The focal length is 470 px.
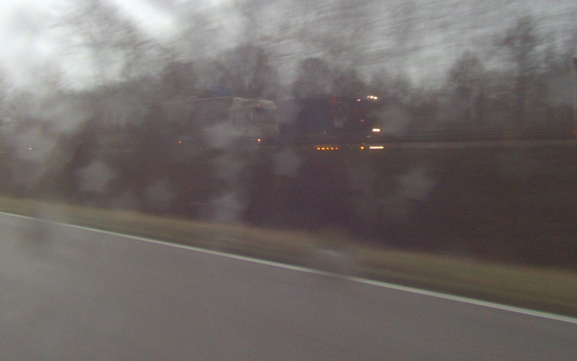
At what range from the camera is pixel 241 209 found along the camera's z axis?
13055 mm

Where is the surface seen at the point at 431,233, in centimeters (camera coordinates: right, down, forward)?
(289, 103, 986)

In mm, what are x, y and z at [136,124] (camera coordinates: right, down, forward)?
(-5595, -1997, 16743)

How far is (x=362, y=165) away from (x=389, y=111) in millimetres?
1699

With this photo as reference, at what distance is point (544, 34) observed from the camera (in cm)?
857

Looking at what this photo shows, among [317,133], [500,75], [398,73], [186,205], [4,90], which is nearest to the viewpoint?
[500,75]

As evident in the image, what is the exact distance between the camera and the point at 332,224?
433 inches

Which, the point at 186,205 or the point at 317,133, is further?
the point at 186,205

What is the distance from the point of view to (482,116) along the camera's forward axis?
9.90m

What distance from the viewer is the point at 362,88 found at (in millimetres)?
11283

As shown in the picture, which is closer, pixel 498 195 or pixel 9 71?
pixel 498 195

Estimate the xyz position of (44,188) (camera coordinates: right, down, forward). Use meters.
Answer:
(-12.98, 0.42, 23.98)

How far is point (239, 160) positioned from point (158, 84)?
275 inches

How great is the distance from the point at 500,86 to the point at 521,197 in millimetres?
2450

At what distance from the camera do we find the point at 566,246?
8821 millimetres

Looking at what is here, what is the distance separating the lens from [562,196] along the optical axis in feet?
28.1

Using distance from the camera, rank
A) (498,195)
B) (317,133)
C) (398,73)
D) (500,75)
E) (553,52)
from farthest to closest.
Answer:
(317,133) → (398,73) → (500,75) → (498,195) → (553,52)

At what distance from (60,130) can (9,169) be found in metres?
5.41

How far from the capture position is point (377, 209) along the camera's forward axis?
1073 centimetres

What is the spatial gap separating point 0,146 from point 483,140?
2593cm

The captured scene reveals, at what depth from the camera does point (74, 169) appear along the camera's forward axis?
18.4 m

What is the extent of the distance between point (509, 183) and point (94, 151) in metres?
14.5

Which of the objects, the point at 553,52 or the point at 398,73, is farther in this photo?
the point at 398,73
